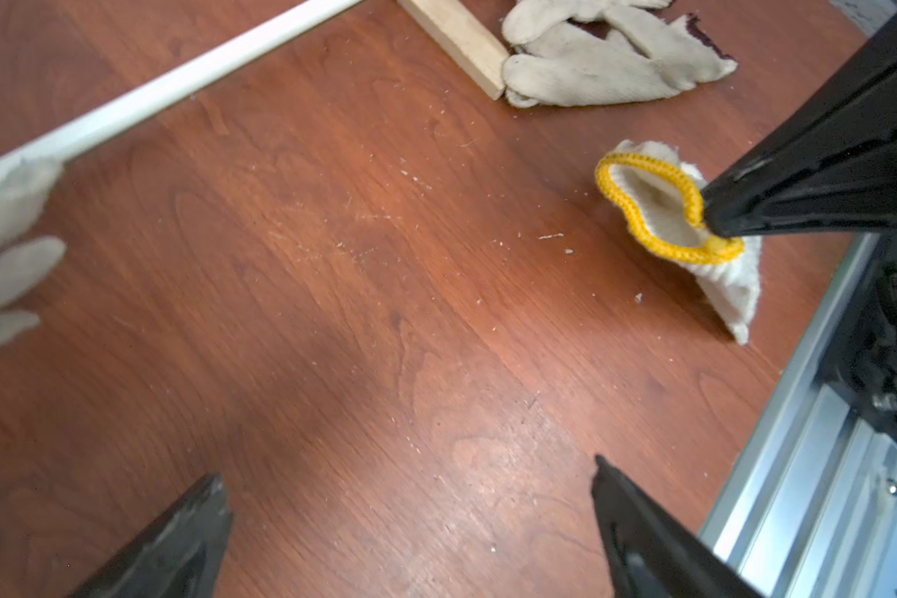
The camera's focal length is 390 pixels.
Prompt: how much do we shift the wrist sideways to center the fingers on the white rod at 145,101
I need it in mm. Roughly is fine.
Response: left 152 mm

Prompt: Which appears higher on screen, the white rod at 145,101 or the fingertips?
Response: the white rod at 145,101

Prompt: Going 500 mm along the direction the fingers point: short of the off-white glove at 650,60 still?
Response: no

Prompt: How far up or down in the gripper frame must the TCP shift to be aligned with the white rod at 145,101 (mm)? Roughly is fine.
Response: up 67 mm

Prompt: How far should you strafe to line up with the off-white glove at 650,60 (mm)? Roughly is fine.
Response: right 187 mm

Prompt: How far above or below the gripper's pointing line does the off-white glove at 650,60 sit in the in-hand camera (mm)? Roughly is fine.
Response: up 85 mm

